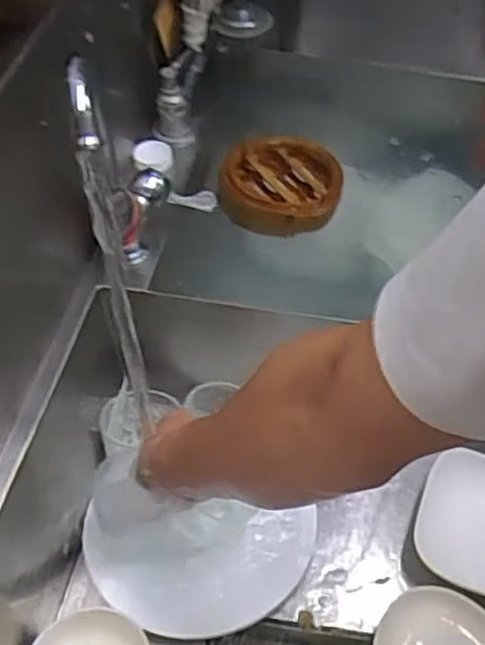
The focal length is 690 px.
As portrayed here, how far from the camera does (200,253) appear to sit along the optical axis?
812mm

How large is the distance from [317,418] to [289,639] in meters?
0.455

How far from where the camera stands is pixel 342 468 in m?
0.342

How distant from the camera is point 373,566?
694mm

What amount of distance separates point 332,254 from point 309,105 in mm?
270

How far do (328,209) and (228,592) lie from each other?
1.402 feet

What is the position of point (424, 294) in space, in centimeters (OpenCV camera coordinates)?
(7.2, -1.1, 26.5)

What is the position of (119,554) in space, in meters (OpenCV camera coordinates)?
(-0.118, 0.229, 0.683)

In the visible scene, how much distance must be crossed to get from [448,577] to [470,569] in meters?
0.024

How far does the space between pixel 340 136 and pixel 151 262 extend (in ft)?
1.325

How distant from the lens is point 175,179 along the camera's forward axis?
0.807m

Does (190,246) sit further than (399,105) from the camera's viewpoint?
No

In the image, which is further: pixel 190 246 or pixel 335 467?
pixel 190 246

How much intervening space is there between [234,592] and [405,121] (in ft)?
2.185

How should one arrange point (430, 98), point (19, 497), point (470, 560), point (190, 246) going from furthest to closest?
point (430, 98) > point (190, 246) > point (19, 497) > point (470, 560)

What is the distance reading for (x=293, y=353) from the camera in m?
0.366

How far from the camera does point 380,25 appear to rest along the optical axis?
4.427ft

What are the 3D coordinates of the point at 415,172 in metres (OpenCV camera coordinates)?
(0.224, -0.192, 0.874)

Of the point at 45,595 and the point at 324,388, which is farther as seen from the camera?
the point at 45,595

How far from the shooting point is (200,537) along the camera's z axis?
0.703 m

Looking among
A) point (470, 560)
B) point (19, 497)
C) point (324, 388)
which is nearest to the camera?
point (324, 388)

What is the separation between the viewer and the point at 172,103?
0.801 metres

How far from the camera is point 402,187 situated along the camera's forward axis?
829 mm
